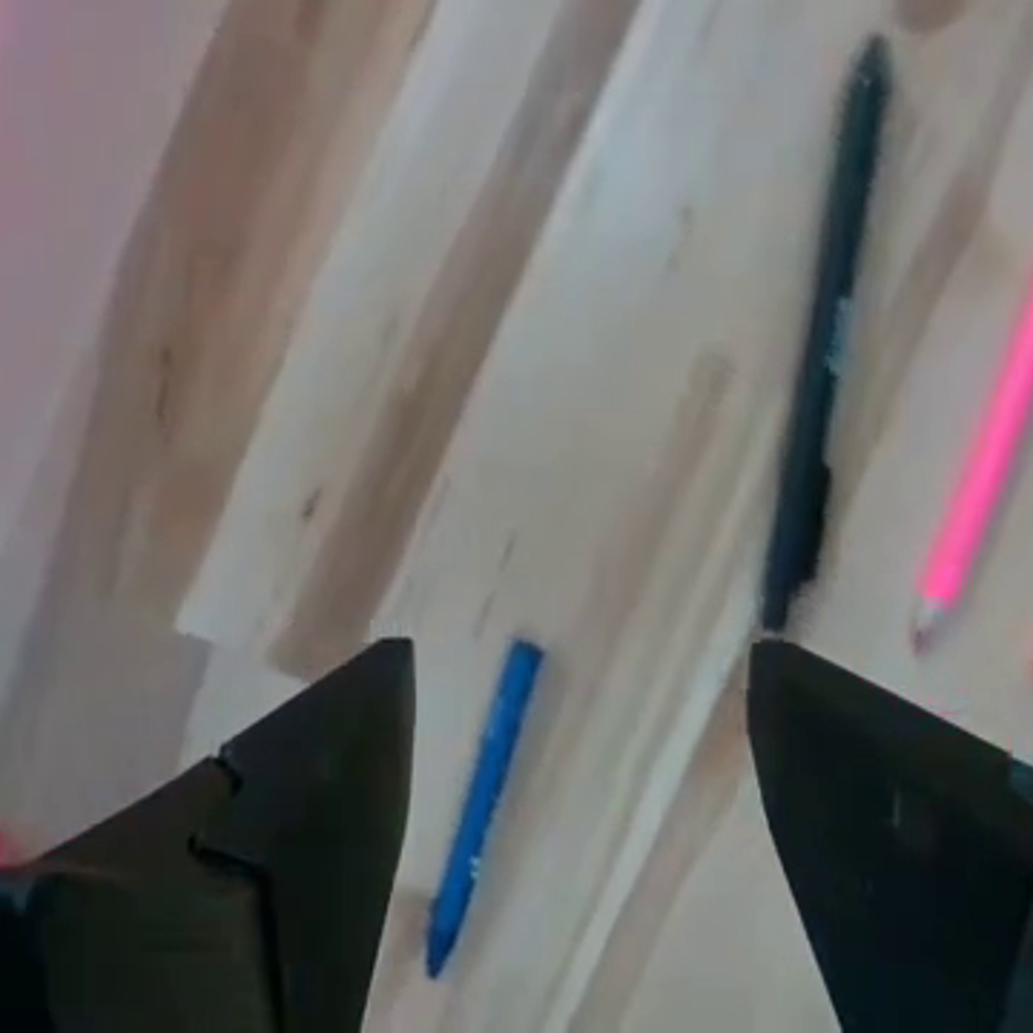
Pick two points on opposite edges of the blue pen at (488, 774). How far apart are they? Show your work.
Actual span ≈ 8.9 cm
Endpoints: (430, 970), (528, 643)
Span in pixels = √((528 - 430)² + (970 - 643)²) = 341 px
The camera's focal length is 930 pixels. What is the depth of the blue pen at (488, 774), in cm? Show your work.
Distance from the camera = focal length × actual span / span in pixels = 930 × 8.9 / 341 = 24.3 cm
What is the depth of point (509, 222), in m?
0.223
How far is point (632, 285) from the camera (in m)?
0.226
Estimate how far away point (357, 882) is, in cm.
7.8
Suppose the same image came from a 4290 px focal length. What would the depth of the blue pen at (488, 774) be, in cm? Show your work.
Distance from the camera = focal length × actual span / span in pixels = 4290 × 8.9 / 341 = 112.0 cm
